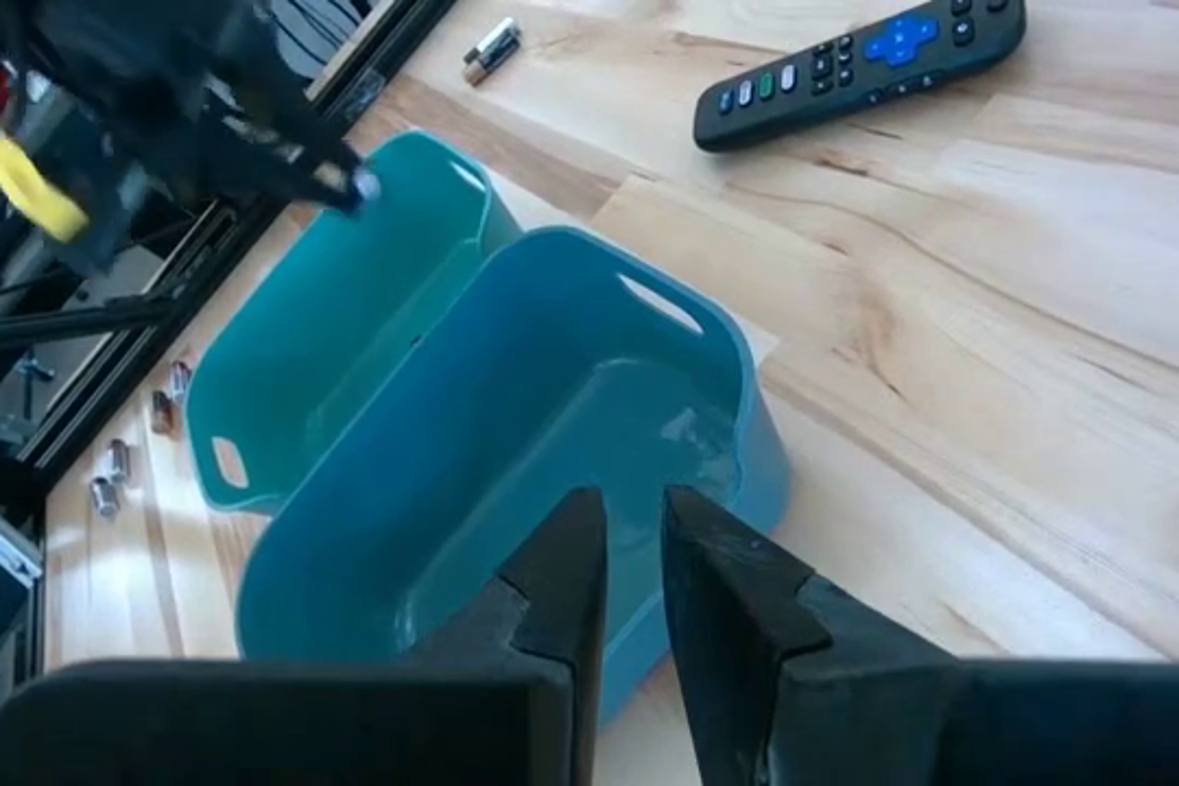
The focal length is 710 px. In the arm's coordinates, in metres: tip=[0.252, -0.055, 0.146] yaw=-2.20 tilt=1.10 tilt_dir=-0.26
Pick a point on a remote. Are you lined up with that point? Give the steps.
Remote: at (939, 42)
Going straight down, the gripper lands at: (889, 706)
Error right in the image: about 0.088 m
Error up in the image: about 0.237 m
Image right, in the arm's axes = (cos(yaw), sin(yaw)) = (cos(-2.20), sin(-2.20)) = (-0.589, -0.808)
Image up, in the arm's axes = (-sin(yaw), cos(yaw)) = (0.808, -0.589)
Move = error right * image right + error up * image up = 0.088 * (-0.589, -0.808) + 0.237 * (0.808, -0.589) = (0.140, -0.211) m
New position = tip + move = (0.252, -0.055) + (0.140, -0.211) = (0.392, -0.266) m
Distance to move = sqrt(0.140^2 + (-0.211)^2) = 0.253 m
Lined up (within 0.02 m)? 0.253 >= 0.02, so no
